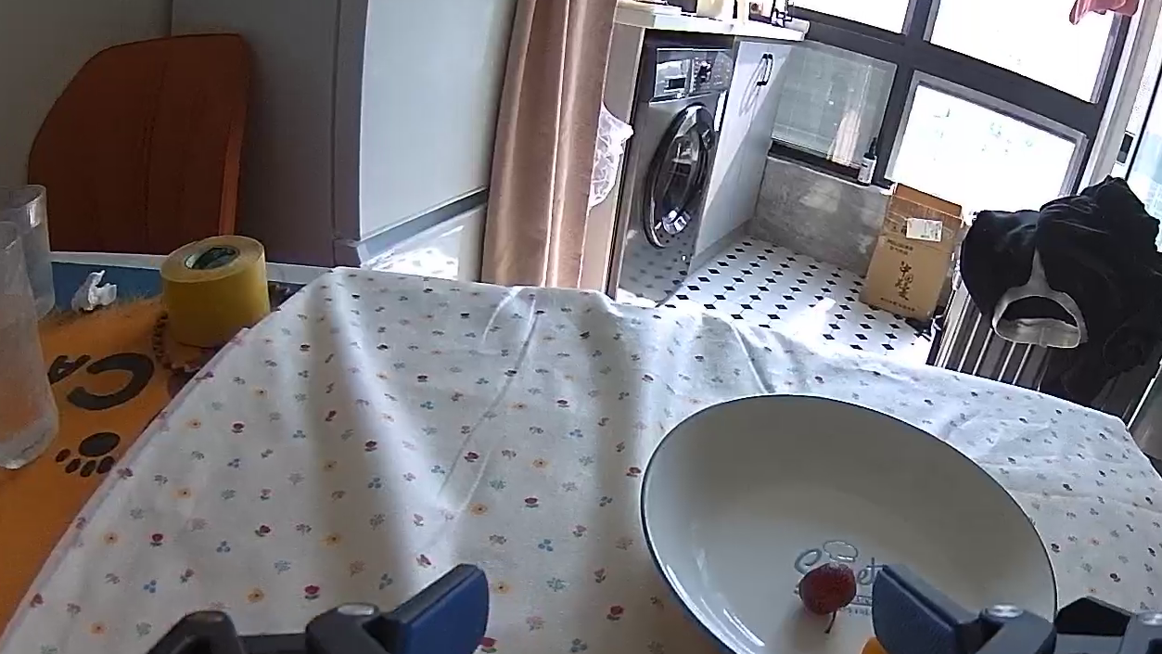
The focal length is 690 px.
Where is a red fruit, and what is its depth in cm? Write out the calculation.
Pixel: (827, 588)
Edges: (804, 603), (853, 571)
Size in the image = sqrt((853 - 804)^2 + (603 - 571)^2) = 59 px
True size ≈ 2.6 cm
Distance from the camera = focal length * true size / size in the image = 690 * 2.6 / 59 = 30.4 cm
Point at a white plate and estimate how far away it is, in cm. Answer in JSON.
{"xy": [765, 488], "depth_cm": 36.2}
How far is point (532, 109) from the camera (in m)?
1.119
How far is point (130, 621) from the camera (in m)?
0.214
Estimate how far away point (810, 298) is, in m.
2.495
